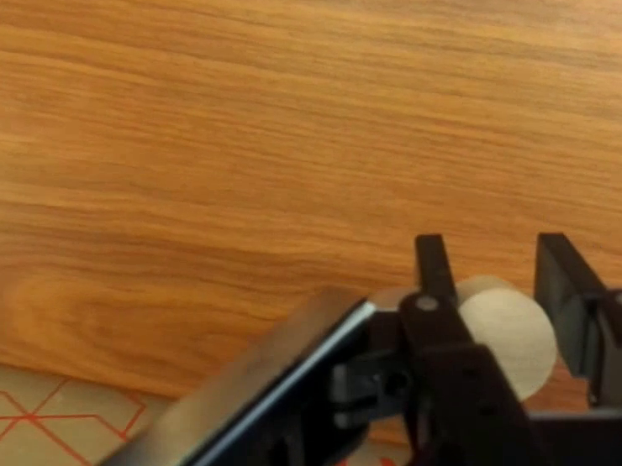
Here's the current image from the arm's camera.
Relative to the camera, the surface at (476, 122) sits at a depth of 27.8 cm.
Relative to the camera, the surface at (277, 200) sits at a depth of 30.6 cm.
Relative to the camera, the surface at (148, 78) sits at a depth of 31.0 cm.
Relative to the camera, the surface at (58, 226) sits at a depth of 33.4 cm.
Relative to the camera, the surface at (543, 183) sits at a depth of 27.6 cm.
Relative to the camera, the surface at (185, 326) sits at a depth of 32.7 cm.
